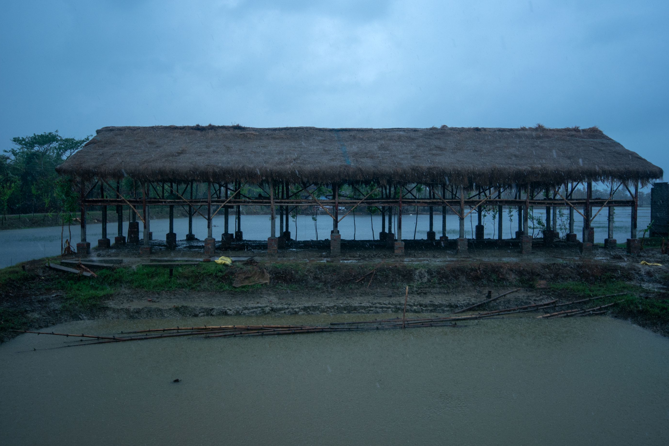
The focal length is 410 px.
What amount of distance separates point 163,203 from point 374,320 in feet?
30.0

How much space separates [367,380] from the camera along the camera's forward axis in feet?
20.5

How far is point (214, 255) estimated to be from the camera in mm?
13501

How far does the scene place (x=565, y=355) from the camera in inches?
276

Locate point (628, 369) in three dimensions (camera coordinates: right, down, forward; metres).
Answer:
(4.72, 2.34, 6.48)

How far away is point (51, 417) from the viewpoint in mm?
5434

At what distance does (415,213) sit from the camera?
40.2 meters

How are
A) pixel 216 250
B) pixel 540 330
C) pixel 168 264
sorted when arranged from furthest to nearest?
pixel 216 250
pixel 168 264
pixel 540 330

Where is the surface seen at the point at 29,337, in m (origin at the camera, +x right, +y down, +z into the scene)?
(-5.95, 2.24, 8.26)

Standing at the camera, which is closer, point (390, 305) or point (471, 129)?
point (390, 305)

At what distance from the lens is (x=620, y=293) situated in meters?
9.83

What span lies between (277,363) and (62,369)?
11.2 ft

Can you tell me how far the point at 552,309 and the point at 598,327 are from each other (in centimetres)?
113

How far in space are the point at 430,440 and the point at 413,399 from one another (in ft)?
2.90

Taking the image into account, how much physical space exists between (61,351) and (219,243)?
32.9 ft

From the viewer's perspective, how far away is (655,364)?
6615 millimetres

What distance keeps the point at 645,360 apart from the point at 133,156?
14.6 m

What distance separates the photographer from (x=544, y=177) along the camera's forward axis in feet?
43.8

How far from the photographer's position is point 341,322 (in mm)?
8776

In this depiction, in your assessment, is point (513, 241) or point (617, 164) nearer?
point (617, 164)

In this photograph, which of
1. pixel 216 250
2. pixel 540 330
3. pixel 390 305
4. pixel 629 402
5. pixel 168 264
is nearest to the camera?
pixel 629 402

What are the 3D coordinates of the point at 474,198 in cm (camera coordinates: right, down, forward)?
(992, -177, 2856)

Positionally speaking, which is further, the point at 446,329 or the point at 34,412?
the point at 446,329
